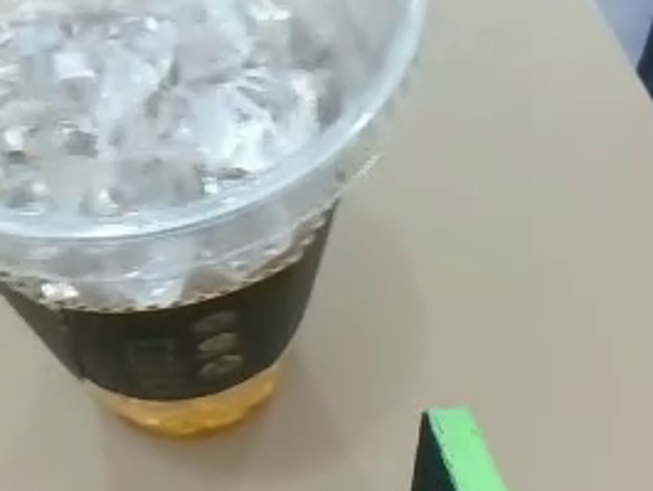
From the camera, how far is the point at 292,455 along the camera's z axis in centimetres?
23.4

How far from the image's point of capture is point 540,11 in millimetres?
315

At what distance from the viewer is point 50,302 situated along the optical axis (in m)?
0.134

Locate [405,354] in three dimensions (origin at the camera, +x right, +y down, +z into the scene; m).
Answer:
(0.022, 0.031, 0.249)

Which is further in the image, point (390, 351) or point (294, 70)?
point (390, 351)

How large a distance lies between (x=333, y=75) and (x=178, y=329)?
0.059 metres

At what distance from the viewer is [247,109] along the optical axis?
0.102 meters

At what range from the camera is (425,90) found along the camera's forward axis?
11.61 inches

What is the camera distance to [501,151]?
284 mm

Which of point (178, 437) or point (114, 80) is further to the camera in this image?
point (178, 437)

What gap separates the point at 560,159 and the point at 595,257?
0.037 m

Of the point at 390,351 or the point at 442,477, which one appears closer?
the point at 442,477

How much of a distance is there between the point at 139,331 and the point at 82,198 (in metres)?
0.046

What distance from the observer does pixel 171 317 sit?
0.139m

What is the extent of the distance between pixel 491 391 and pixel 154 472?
9.4 centimetres

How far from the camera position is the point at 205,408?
7.93 inches

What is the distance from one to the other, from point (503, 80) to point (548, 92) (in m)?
0.016

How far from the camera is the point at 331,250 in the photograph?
26.4 cm

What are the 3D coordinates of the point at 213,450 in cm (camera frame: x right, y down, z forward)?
(-3.0, 5.5, 23.3)

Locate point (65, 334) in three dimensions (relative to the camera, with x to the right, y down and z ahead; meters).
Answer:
(-0.046, 0.016, 0.155)

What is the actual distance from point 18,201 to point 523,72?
231mm
